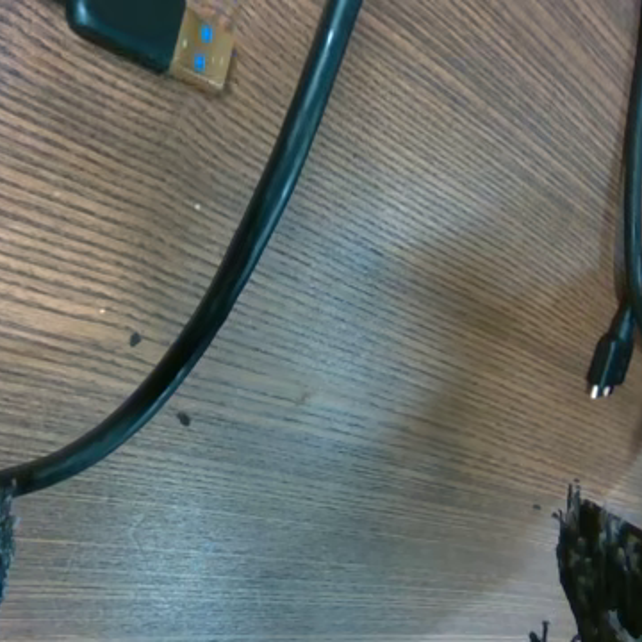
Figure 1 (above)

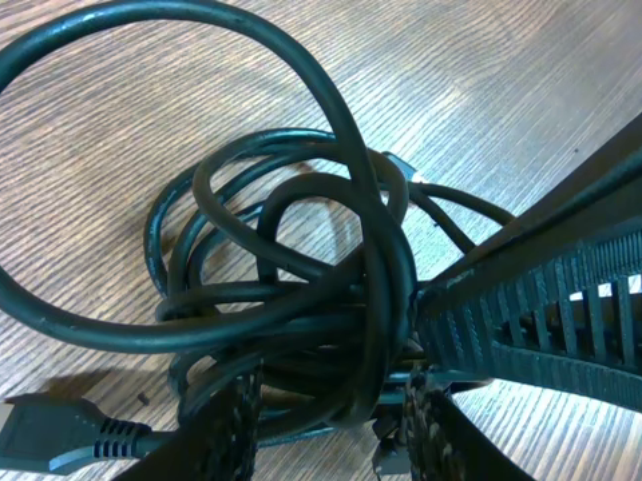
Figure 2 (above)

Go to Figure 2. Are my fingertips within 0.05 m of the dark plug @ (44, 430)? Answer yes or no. No
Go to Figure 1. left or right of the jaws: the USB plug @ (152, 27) Left
